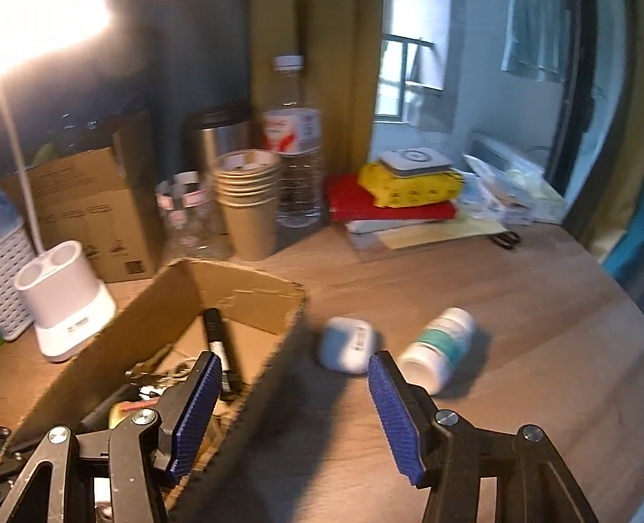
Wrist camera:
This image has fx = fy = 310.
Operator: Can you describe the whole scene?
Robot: A wooden desk is cluttered with everyday items, including an open cardboard box of odds and ends, a stack of paper cups, a clear plastic bottle and a pile with red and yellow items. A lamp shines at the upper left, and a mirror or glass surface at the back shows a bright window. Two dark gripper jaws with blue pads reach in from the bottom.
Operator: What is the true 3D distance from the white bottle at x=438, y=346 to the point at x=346, y=346, in millimeters? No need to be exact.
Robot: ~76 millimeters.
Operator: If I drew a straight line from pixel x=539, y=301 to pixel x=113, y=309, how long would it be, in millimeters? No need to be exact.
Robot: ~498 millimeters.
Operator: ok so the point at x=346, y=346 and pixel x=270, y=419, which one is further away from the camera in this shot
Robot: The point at x=346, y=346.
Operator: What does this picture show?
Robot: It shows a gripper's two jaws with blue pads over a wooden desk that holds an open cardboard box, bottles, paper cups and other small items under a bright lamp.
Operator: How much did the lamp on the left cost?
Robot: Can't tell from the photo.
